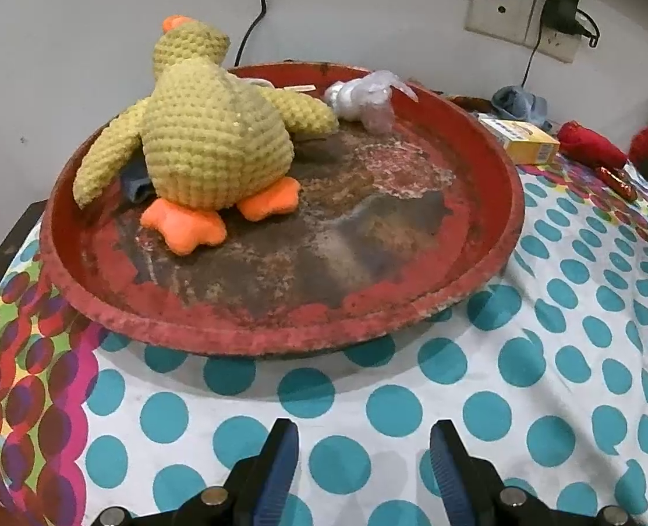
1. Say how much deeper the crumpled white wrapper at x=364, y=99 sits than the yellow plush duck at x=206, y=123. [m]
The gap is 0.106 m.
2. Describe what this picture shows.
A yellow crocheted duck with orange feet sits in a worn, round red tray on a table covered with a dotted cloth, with two dark gripper fingers in the foreground.
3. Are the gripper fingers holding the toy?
No, there is nothing between them.
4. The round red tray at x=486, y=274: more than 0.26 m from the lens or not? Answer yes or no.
No.
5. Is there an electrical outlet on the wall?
Yes, at the upper right.
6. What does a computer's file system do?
It organizes how files are stored on a drive and found again later.
